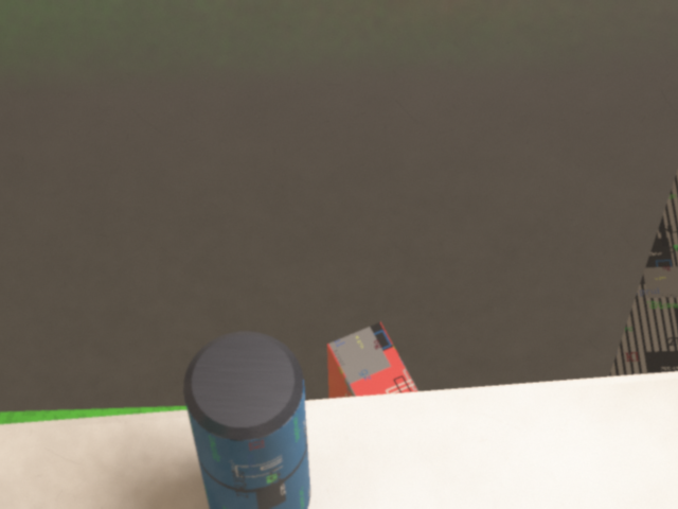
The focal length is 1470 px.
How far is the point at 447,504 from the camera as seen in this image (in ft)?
2.476

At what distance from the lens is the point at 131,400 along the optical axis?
1.690 metres

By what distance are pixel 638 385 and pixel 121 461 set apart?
277 mm

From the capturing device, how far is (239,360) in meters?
0.648

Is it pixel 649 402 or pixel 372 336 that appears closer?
pixel 649 402

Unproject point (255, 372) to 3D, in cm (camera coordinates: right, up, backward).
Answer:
(-3.6, -5.2, -64.5)

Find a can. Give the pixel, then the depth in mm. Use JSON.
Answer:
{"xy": [249, 422], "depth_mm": 633}

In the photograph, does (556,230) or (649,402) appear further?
(556,230)

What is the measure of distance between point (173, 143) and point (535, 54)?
317 mm

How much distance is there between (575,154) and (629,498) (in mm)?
585

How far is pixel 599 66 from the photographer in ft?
3.911

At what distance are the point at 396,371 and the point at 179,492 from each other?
21.6 cm

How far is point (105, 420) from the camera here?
78.0 cm

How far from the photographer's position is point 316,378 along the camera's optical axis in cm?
165.6

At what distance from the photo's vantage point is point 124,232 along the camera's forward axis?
138.2 centimetres

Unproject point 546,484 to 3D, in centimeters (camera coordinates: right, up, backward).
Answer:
(10.6, -11.8, -76.0)

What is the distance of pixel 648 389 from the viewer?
2.583ft
